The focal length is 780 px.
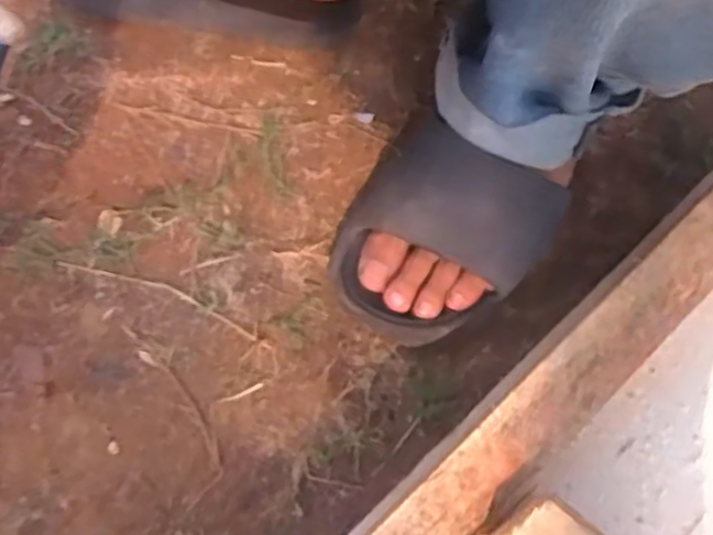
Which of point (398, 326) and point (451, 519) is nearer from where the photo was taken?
point (451, 519)

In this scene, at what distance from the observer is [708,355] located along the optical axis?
478mm

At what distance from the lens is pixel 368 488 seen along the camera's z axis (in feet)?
1.545

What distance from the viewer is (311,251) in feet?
1.707

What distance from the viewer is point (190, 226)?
1.712 ft

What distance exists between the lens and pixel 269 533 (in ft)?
1.491

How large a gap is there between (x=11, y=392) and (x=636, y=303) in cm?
36.5

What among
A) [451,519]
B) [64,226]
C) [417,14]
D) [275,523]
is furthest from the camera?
[417,14]

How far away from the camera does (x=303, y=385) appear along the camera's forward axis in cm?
48.9

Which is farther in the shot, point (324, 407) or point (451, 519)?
point (324, 407)

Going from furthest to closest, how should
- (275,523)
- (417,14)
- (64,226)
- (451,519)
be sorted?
(417,14) → (64,226) → (275,523) → (451,519)

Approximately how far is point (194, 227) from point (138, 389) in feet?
0.369

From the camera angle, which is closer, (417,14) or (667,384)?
(667,384)

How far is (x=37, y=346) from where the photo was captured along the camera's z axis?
481mm

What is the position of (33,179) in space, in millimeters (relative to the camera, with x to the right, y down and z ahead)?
(-230, -62, 533)

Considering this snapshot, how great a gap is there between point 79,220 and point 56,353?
96mm

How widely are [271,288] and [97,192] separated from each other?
145mm

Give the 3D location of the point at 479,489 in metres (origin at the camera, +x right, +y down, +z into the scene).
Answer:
(0.059, 0.107, 0.397)

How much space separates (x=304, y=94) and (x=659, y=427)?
1.051ft

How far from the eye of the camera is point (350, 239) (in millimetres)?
495

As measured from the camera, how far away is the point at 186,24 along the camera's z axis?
1.912ft

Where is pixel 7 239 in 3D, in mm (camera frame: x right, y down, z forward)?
(-239, -19, 516)

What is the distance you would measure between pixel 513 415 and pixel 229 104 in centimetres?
30.7
